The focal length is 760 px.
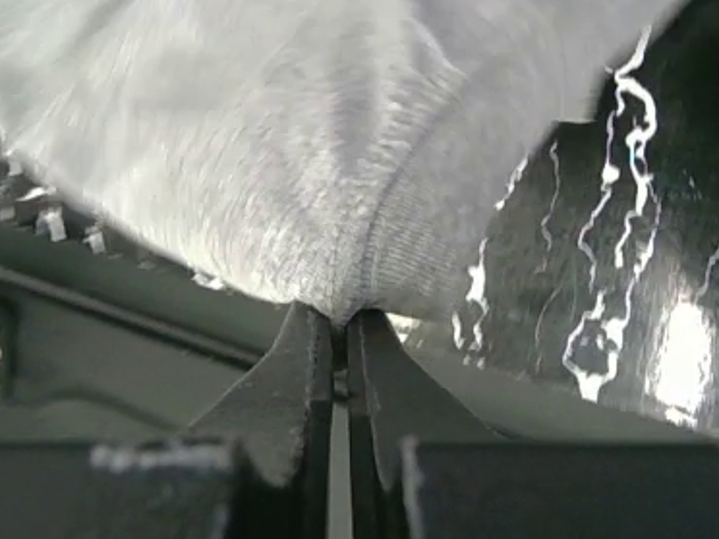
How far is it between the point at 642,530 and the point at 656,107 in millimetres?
314

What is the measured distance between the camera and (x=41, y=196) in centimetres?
47.8

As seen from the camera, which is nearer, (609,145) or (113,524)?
(113,524)

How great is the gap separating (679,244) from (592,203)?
0.130 feet

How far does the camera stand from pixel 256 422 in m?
0.09

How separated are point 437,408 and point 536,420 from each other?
291 mm

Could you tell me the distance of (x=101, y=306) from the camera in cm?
47.3

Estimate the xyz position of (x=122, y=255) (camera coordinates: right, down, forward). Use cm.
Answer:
(-14.3, -0.9, 45.7)

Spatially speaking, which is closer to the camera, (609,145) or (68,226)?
(609,145)

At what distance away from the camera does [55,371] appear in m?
0.50

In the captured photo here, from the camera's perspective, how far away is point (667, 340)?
33.2 cm

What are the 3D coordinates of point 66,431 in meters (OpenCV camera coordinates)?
(-0.191, 0.105, 0.499)

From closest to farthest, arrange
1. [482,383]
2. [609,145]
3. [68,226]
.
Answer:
1. [609,145]
2. [482,383]
3. [68,226]

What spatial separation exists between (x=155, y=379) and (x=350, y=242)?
350 millimetres

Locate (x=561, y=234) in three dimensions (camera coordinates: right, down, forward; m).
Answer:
(0.091, -0.016, 0.342)

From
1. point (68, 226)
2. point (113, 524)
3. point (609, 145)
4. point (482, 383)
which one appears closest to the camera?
point (113, 524)

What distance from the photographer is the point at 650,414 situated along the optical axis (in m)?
0.34

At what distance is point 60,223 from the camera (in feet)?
1.56

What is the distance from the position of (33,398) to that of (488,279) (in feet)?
1.07

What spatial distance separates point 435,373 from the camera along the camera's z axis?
1.257ft

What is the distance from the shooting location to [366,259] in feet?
0.45

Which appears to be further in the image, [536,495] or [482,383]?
[482,383]

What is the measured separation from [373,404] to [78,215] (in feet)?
1.37
